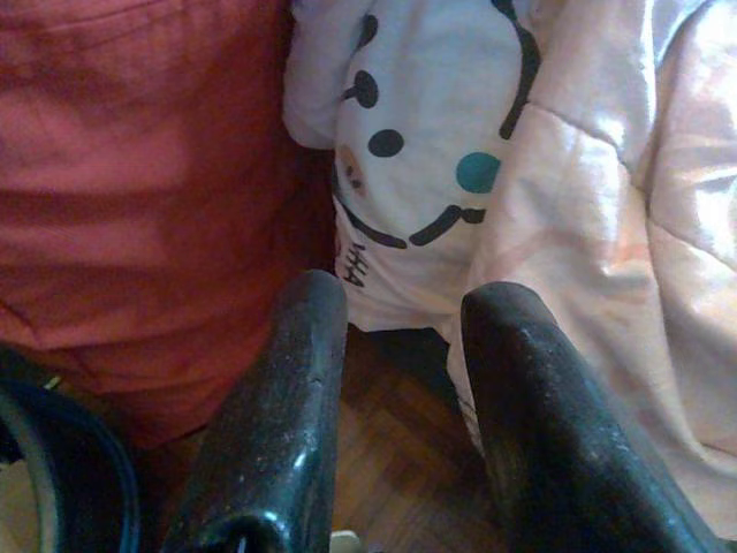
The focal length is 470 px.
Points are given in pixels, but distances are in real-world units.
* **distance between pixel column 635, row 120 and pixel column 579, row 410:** 0.19 m
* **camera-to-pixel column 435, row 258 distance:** 0.31 m
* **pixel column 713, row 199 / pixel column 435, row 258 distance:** 0.15 m
